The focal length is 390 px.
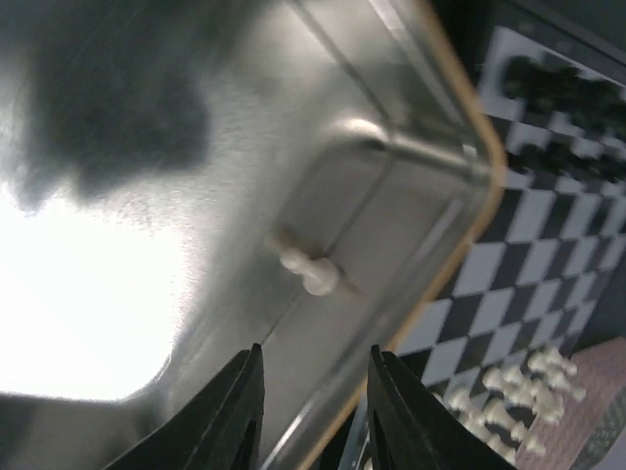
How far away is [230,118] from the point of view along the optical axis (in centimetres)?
12.5

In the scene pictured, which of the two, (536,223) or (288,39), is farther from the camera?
(536,223)

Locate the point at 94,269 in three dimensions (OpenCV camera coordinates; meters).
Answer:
(-0.069, 0.010, 0.120)

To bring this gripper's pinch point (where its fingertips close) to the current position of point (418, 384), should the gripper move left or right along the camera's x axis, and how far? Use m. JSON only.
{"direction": "right", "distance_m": 0.019}

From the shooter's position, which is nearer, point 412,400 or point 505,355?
point 412,400

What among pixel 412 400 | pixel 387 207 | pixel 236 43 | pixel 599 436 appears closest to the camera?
pixel 412 400

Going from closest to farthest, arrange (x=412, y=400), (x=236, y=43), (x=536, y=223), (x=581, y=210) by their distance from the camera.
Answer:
(x=412, y=400) < (x=236, y=43) < (x=536, y=223) < (x=581, y=210)

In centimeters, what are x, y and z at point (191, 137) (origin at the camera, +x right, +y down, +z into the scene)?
(-3.9, -3.2, 12.1)

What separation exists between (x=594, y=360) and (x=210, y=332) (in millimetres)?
461

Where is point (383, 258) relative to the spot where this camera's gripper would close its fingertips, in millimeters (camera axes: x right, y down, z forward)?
(26, -25, 51)

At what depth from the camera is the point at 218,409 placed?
0.064 m

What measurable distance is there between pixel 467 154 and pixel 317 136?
5.3cm

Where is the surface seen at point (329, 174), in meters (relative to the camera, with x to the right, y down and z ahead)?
(0.006, -0.025, 0.153)

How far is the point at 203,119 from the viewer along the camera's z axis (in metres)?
0.121

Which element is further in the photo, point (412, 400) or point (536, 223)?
point (536, 223)

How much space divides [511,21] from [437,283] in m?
0.112

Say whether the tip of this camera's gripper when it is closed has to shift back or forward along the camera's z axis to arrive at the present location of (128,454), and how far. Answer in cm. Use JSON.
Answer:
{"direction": "back", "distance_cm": 4.4}

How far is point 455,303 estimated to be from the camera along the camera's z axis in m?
0.215

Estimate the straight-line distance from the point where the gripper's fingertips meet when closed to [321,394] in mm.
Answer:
47

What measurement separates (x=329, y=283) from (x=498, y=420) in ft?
0.769

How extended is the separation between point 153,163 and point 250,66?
0.143ft

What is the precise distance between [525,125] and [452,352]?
0.137 metres

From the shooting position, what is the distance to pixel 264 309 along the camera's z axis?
164 millimetres

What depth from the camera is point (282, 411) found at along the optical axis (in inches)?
5.59

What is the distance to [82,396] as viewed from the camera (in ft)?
0.446

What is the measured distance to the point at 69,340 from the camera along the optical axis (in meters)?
0.125

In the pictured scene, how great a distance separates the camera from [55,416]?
0.134 metres
